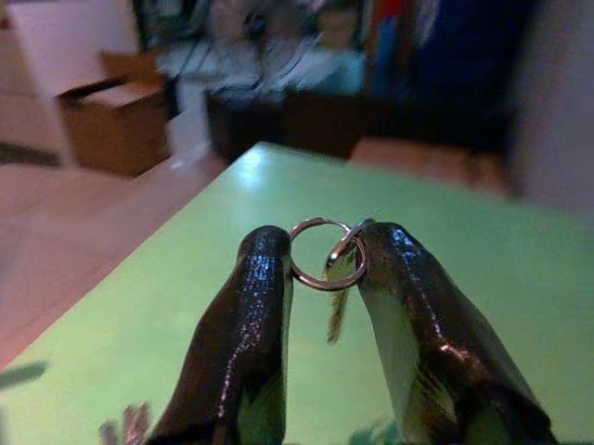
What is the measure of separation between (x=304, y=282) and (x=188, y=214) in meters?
0.35

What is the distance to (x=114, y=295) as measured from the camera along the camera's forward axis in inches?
12.61

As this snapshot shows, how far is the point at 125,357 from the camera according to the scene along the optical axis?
27.1 cm

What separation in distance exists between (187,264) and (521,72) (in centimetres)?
87.6

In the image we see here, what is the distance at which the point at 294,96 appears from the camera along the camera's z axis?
92.1cm

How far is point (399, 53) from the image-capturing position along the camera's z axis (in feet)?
3.69

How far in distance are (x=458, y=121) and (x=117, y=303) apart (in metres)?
0.80

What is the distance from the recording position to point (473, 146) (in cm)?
86.0

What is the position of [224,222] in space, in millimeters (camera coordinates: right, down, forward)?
(-80, 4, 415)

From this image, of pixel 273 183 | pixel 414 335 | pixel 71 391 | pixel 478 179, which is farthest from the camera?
pixel 478 179

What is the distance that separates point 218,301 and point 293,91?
907 mm

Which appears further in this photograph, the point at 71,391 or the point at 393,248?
the point at 71,391

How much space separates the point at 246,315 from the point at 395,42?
121.5 centimetres

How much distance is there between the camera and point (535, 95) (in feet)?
2.52

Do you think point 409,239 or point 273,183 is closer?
point 409,239

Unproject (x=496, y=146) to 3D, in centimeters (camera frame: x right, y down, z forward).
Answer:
(45.0, -16.2, 85.2)

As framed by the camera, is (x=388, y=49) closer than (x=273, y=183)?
No

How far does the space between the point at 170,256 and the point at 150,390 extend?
14.1 centimetres

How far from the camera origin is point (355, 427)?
235 mm

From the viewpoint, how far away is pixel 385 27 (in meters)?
1.09

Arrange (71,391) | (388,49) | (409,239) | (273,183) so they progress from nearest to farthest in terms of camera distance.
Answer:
(409,239) < (71,391) < (273,183) < (388,49)

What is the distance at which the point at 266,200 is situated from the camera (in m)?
0.46

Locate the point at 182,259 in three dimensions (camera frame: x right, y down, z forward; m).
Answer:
(-0.110, 0.039, 0.363)
